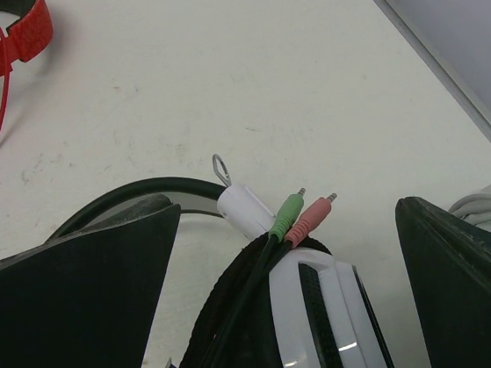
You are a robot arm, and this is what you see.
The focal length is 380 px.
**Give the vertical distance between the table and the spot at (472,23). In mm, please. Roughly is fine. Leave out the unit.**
21

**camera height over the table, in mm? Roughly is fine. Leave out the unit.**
222

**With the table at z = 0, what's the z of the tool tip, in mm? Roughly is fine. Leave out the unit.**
94

